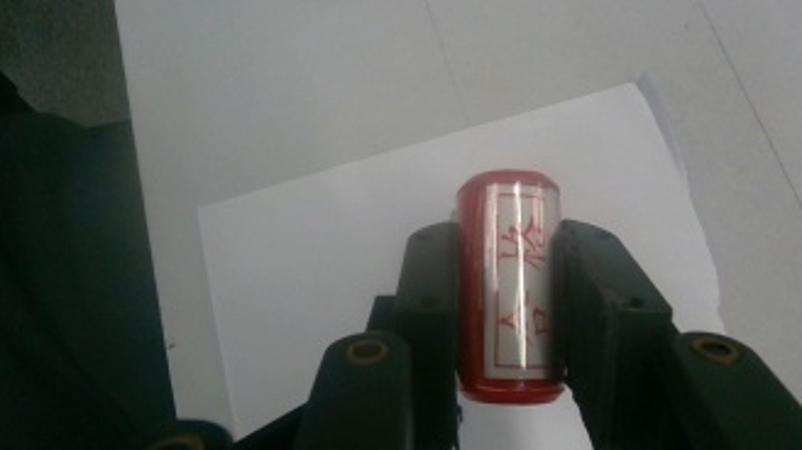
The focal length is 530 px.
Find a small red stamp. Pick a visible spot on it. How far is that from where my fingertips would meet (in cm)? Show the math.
Where the fingertips would meet: pixel (503, 267), depth ≈ 11.2 cm
Small red stamp: pixel (509, 299), depth ≈ 9.4 cm
Ahead = object depth - fingertip depth = 9.4 - 11.2 = -1.8 cm
Right of the fingertips ≈ 0.0 cm
Down from the fingertips ≈ 0.5 cm
Distance = √(ahead² + right² + down²) = √((-1.8)² + 0.0² + 0.5²) = 1.9 cm
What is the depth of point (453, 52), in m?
0.181
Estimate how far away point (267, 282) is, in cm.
16.1
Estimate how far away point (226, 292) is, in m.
0.160
